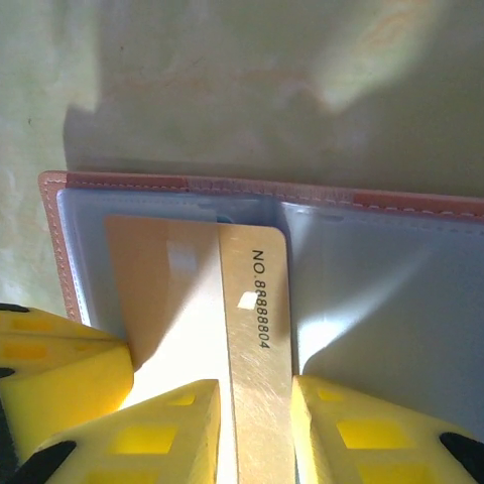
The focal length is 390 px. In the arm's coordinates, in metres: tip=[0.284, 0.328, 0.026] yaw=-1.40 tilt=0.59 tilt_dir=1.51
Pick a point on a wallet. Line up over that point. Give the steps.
Wallet: at (430, 299)
Going straight down, the gripper lands at: (274, 378)
Error right in the image ≈ 0.033 m
Error up in the image ≈ 0.028 m
Image right, in the arm's axes = (cos(yaw), sin(yaw)) = (cos(-1.40), sin(-1.40)) = (0.170, -0.985)
Image up, in the arm's axes = (-sin(yaw), cos(yaw)) = (0.985, 0.170)
Move = error right × image right + error up × image up = 0.033 × (0.170, -0.985) + 0.028 × (0.985, 0.170) = (0.033, -0.028) m
Target = tip + move = (0.284, 0.328) + (0.033, -0.028) = (0.317, 0.300) m
Distance to move = √(0.033² + (-0.028)²) = 0.043 m
Lined up before moving (within 0.02 m)? 0.043 ≥ 0.02, so no
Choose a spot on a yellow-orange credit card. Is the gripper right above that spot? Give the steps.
Yellow-orange credit card: at (203, 284)
Going straight down, the gripper lands at: (274, 378)
Error right in the image ≈ -0.019 m
Error up in the image ≈ 0.023 m
Image right, in the arm's axes = (cos(yaw), sin(yaw)) = (cos(-1.40), sin(-1.40)) = (0.170, -0.985)
Image up, in the arm's axes = (-sin(yaw), cos(yaw)) = (0.985, 0.170)
Move = error right × image right + error up × image up = -0.019 × (0.170, -0.985) + 0.023 × (0.985, 0.170) = (0.019, 0.023) m
Target = tip + move = (0.284, 0.328) + (0.019, 0.023) = (0.303, 0.351) m
Distance to move = √(0.019² + 0.023²) = 0.030 m
Lined up (within 0.02 m)? 0.030 ≥ 0.02, so no
